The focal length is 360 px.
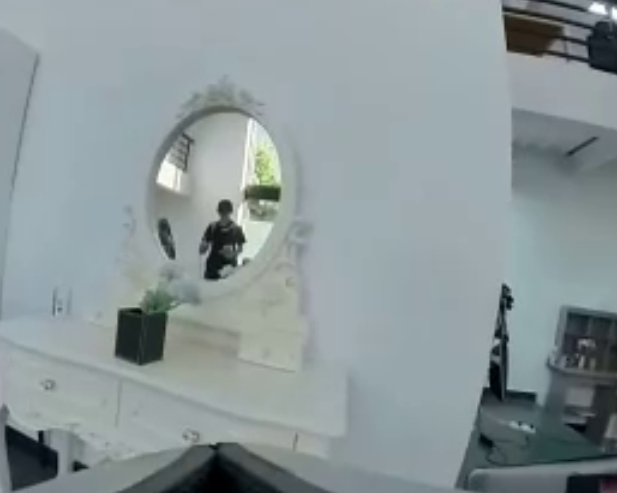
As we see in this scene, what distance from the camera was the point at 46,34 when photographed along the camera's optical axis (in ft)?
4.192

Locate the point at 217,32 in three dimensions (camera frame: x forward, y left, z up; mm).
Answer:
(1179, 285, 768)

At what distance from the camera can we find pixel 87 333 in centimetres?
88.6

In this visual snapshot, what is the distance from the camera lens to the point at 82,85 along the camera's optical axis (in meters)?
1.225

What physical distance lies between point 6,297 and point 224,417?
124.4cm

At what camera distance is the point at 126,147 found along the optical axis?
117.5cm

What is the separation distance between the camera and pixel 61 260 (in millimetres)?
1161

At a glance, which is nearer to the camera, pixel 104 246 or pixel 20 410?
pixel 20 410

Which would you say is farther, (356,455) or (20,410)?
(356,455)

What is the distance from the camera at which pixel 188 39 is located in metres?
1.187

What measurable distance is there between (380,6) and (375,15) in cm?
4.4

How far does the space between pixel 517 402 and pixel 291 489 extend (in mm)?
4188

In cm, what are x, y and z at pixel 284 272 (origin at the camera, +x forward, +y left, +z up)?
(107.2, 6.8, -7.7)

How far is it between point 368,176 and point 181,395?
795mm

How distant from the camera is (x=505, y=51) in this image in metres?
1.117

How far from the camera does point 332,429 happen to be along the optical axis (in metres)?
0.629
